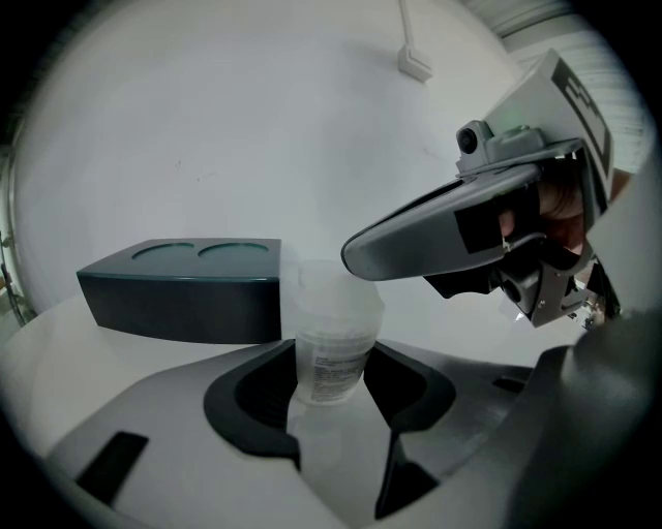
need distance the cotton swab container at (334, 362) to point (418, 246)
a. 67 mm
b. 143 mm
c. 304 mm
d. 31 mm
Answer:
a.
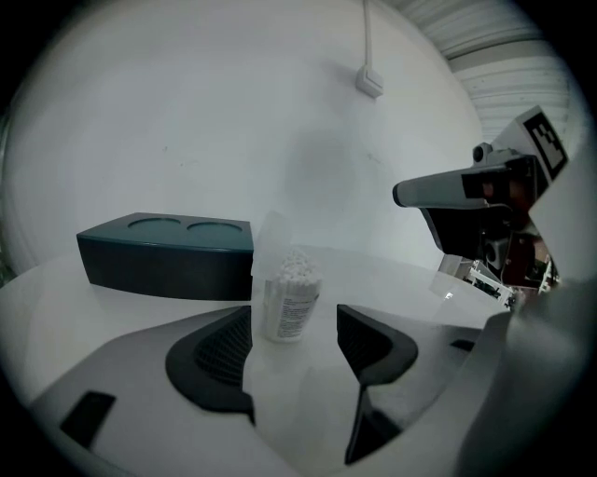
need distance the container at (168, 251) to point (189, 193)
a. 447 mm
b. 249 mm
c. 803 mm
Answer:
b.
